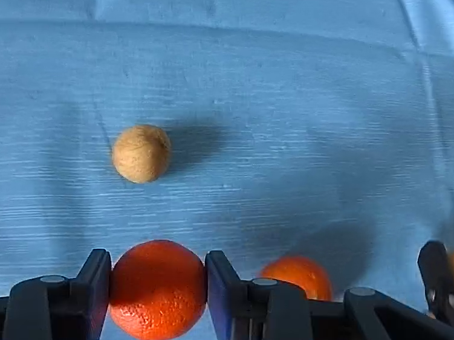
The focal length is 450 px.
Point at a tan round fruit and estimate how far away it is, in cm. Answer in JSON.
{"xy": [142, 153], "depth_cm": 19.4}
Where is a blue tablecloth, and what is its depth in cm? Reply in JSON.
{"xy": [173, 20], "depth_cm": 23.8}
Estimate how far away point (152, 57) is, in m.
0.229
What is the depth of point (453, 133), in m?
0.266
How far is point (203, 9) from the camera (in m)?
0.245
